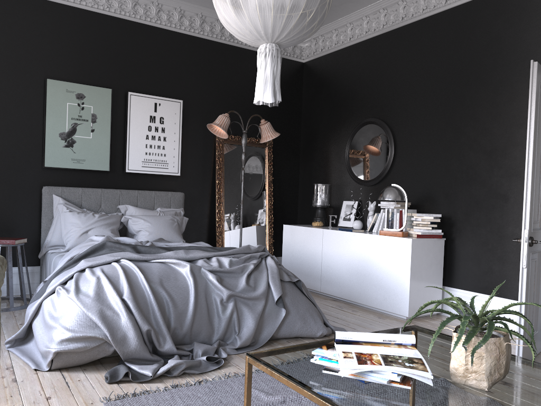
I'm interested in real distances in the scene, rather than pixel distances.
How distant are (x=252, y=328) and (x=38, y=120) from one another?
3.76m

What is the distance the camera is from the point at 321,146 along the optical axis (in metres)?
7.30

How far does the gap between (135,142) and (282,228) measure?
271 centimetres

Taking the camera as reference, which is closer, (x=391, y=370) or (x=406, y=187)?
(x=391, y=370)

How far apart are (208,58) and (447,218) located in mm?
3977

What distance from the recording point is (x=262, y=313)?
4028 mm

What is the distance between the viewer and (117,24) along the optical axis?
6.06 meters

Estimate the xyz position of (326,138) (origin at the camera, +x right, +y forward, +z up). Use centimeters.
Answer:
(86, 720, 113)

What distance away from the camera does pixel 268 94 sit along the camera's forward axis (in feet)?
9.84

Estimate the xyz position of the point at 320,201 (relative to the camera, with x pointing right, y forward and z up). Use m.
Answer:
(0.73, 6.89, 0.16)

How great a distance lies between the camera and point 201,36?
6.68 metres

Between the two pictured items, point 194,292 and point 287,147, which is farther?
point 287,147

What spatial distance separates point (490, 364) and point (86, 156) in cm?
536

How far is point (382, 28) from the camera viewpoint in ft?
20.5

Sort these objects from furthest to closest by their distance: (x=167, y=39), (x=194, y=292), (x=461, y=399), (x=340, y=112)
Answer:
(x=340, y=112), (x=167, y=39), (x=194, y=292), (x=461, y=399)

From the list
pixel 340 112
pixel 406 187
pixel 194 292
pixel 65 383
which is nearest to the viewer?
pixel 65 383

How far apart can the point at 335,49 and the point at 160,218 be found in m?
3.65

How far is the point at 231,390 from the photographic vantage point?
299cm

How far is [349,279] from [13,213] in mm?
4083

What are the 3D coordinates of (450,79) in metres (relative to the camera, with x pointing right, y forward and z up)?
(2.07, 5.38, 1.53)

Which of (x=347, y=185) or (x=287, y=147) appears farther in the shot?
(x=287, y=147)

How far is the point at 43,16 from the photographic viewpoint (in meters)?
5.59

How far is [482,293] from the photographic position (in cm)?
499
